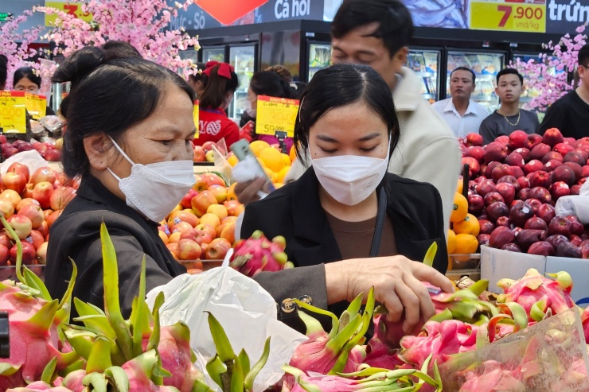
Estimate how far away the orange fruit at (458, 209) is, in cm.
373.2
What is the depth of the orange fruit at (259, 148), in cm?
504.7
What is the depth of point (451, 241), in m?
3.619
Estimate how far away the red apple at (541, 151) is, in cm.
452.7
